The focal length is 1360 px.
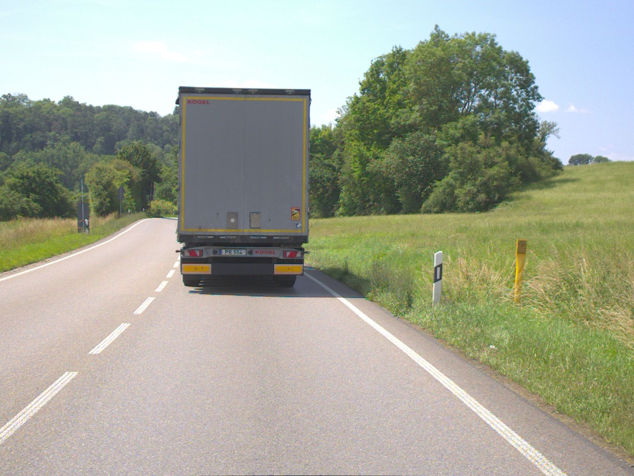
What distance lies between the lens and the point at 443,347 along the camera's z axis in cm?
1601

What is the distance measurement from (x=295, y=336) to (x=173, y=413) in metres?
6.81

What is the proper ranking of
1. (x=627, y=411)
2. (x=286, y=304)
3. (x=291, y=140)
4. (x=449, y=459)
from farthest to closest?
(x=291, y=140) > (x=286, y=304) > (x=627, y=411) > (x=449, y=459)

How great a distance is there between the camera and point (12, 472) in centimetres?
803

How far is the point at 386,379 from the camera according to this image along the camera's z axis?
12998 mm

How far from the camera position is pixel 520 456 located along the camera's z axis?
8.63 metres

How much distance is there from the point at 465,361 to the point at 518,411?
12.2ft

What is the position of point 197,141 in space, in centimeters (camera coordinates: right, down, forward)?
(-223, -179, 2521)

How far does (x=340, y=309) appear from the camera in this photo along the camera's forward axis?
73.4 ft

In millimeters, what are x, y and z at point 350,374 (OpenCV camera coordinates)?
(326, 1319, 13235)

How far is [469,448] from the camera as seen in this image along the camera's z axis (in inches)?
357

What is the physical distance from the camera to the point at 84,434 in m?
9.47

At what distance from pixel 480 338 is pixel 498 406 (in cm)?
531

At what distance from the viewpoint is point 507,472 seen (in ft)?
27.0

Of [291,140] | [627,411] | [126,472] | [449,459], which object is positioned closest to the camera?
[126,472]

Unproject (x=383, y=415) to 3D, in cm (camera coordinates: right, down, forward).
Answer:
(51, 136, 1045)

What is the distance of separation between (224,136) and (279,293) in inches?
125

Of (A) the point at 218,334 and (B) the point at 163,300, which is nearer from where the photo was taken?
(A) the point at 218,334

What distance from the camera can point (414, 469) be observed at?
828 cm

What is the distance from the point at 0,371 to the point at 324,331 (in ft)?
19.7

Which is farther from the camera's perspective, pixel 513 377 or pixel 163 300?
pixel 163 300

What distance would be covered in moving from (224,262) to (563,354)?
1227 centimetres

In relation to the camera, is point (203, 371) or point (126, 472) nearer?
point (126, 472)
